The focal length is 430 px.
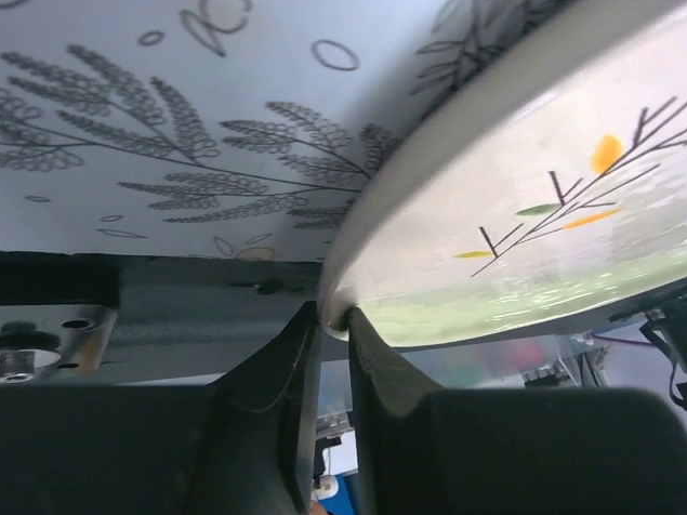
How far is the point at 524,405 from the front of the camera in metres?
0.033

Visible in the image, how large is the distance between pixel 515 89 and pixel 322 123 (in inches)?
1.19

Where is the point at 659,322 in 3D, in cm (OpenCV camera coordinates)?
(30.2, 6.3, 40.6)

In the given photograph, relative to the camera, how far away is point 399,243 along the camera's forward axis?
11.0 cm

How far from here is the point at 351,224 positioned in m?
0.091

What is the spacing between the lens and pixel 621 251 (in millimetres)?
161

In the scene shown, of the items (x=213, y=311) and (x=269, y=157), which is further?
(x=213, y=311)

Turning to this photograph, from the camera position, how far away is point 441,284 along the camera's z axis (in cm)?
15.0

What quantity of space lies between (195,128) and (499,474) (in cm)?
6.1

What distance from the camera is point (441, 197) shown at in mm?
90

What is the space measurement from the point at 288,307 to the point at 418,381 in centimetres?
8.4

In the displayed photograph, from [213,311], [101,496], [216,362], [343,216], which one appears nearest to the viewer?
[101,496]

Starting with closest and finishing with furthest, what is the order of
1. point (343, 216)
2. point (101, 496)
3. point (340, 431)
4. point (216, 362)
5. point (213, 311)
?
point (101, 496) < point (343, 216) < point (213, 311) < point (216, 362) < point (340, 431)

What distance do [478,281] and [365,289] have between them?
0.045m

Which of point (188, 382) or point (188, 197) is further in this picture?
point (188, 382)

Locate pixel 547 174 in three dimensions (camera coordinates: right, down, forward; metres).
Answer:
(0.043, -0.017, 0.090)

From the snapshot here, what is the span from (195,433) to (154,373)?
180mm

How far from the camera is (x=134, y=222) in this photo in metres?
0.084

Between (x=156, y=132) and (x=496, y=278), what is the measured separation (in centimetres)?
12.9

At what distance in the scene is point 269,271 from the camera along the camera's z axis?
12.3 centimetres

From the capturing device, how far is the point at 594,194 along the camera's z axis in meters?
0.105

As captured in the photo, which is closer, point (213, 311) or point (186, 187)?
point (186, 187)

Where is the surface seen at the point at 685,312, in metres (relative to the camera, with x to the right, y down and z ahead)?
(0.311, 0.050, 0.387)
